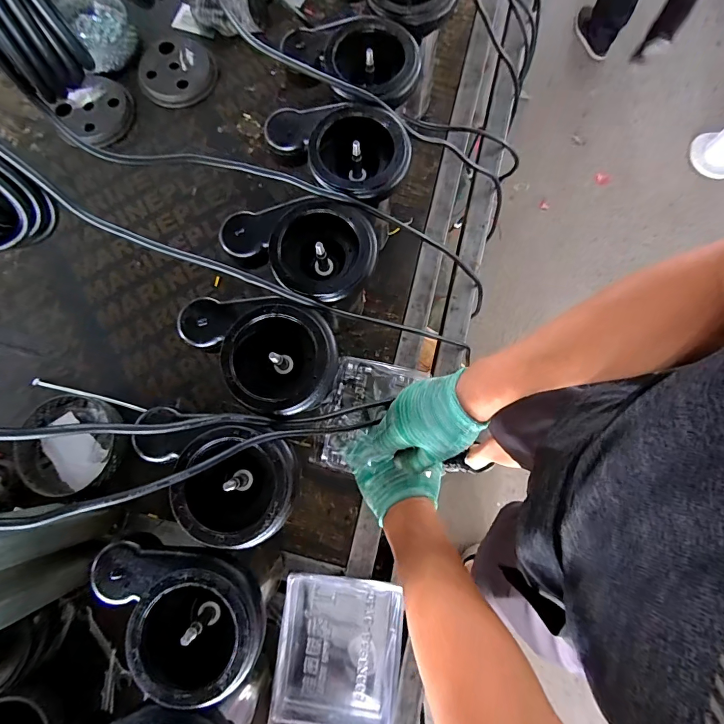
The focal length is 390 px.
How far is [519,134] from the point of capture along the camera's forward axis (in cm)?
150.3

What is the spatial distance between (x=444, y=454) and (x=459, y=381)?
0.077 m

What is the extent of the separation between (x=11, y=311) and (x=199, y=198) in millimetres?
344

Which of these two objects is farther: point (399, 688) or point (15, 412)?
point (15, 412)

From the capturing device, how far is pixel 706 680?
0.644 feet

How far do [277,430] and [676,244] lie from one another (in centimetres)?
172.3

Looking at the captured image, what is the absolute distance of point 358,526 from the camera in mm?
536

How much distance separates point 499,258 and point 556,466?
3.606 feet

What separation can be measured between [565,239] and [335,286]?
4.335 feet

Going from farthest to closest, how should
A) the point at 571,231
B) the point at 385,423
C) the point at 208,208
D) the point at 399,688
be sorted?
the point at 571,231, the point at 208,208, the point at 399,688, the point at 385,423

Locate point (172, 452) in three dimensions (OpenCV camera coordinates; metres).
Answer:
(-0.186, 0.089, 0.383)

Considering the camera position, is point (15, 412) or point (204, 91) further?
point (204, 91)

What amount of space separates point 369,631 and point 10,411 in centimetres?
62.3

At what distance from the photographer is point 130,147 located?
2.151 feet

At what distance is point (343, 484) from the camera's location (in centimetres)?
55.0

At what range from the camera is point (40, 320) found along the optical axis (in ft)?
1.974

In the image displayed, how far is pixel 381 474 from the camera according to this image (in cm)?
48.5

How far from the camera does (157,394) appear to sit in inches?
22.82

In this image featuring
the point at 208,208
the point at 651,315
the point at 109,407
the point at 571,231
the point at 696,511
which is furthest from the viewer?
the point at 571,231

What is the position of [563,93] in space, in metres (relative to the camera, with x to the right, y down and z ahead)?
(0.785, -1.049, 1.523)

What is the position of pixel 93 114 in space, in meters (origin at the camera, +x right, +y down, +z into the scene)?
(-0.445, -0.410, 0.646)

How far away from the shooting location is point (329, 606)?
51.9 cm

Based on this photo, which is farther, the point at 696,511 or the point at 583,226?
the point at 583,226
